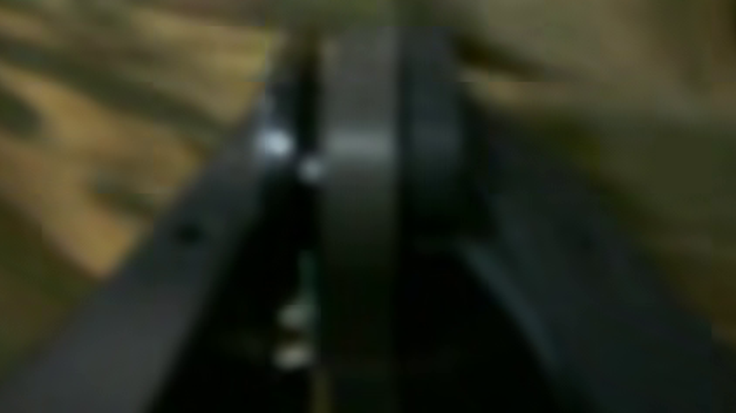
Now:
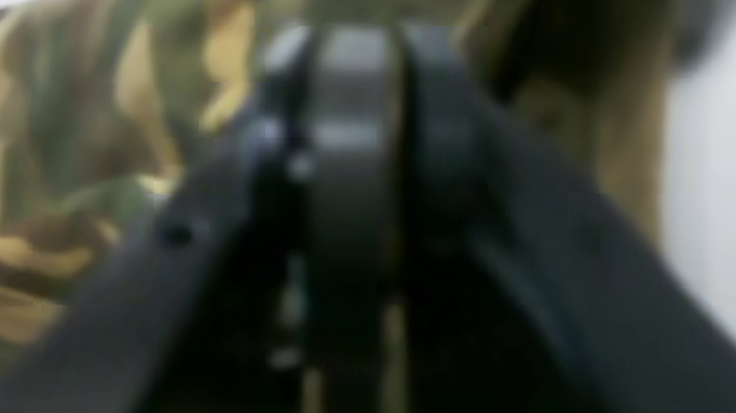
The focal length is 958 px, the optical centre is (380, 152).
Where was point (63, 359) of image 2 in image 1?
on the gripper
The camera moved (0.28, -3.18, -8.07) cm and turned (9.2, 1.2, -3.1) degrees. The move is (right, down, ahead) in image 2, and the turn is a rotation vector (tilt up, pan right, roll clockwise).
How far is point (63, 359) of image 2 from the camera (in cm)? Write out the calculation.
In image 1: it moves with the camera, so can't triangulate
Depth by eye ≈ 7.1 cm
